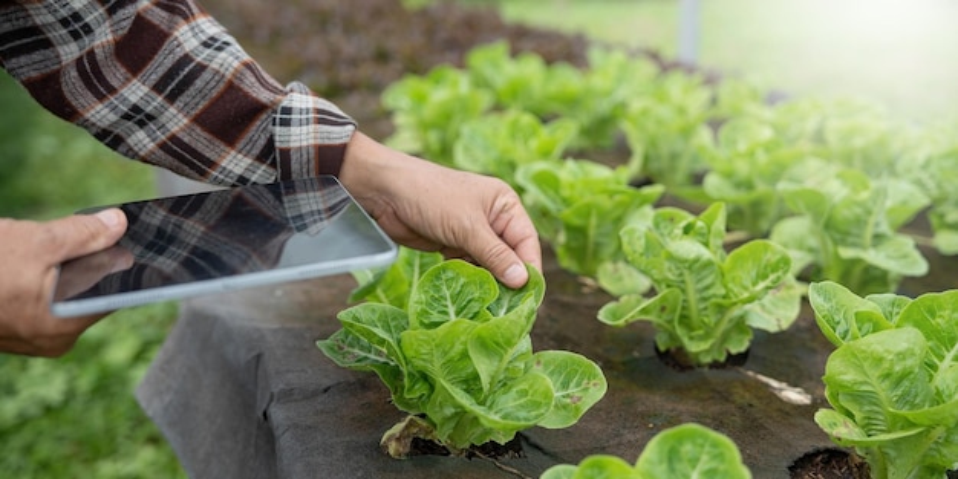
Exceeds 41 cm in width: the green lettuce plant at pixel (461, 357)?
no

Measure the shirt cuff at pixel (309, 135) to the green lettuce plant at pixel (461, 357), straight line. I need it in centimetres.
25.8 cm

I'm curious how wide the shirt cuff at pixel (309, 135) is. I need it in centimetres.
6.8 cm

